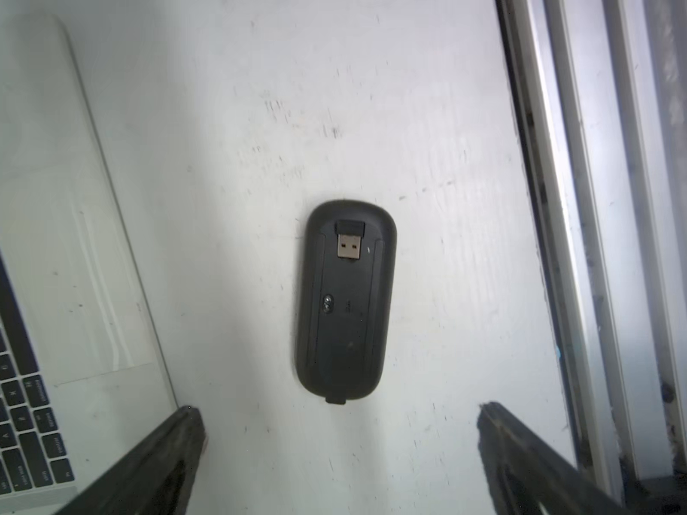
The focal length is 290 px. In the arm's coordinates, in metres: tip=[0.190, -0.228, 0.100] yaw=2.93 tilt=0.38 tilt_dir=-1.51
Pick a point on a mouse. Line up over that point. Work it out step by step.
Mouse: at (344, 302)
Going straight down, the gripper lands at: (354, 335)
Offset right in the picture ≈ -0.006 m
Offset up in the picture ≈ 0.018 m
Picture right, in the arm's axes = (cos(yaw), sin(yaw)) = (cos(2.93), sin(2.93)) = (-0.978, 0.210)
Picture up, in the arm's axes = (-sin(yaw), cos(yaw)) = (-0.210, -0.978)
Move = offset right * picture right + offset up * picture up = -0.006 * (-0.978, 0.210) + 0.018 * (-0.210, -0.978) = (0.002, -0.019) m
New position = tip + move = (0.190, -0.228) + (0.002, -0.019) = (0.192, -0.247) m
Distance to move = sqrt(0.002^2 + (-0.019)^2) = 0.019 m
Lined up before moving (within 0.02 m)? 0.019 < 0.02, so yes
